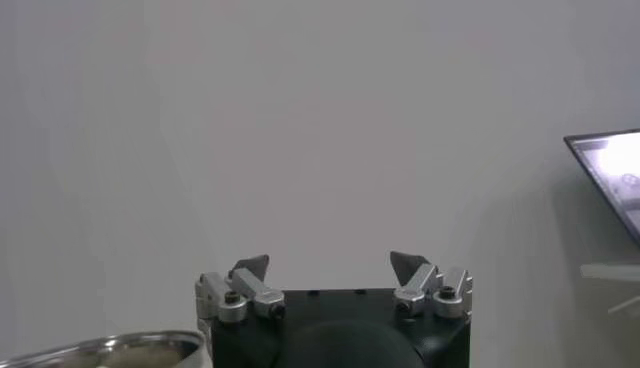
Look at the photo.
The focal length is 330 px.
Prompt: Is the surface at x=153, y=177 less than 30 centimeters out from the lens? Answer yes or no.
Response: no

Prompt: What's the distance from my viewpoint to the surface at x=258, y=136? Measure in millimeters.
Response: about 689 millimeters

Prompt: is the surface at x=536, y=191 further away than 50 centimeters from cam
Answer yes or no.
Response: yes

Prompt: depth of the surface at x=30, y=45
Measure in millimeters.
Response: about 663 millimeters

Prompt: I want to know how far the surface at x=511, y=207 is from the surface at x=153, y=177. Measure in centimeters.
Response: about 74.6 centimeters

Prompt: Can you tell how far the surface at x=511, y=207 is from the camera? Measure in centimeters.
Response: about 69.0 centimeters

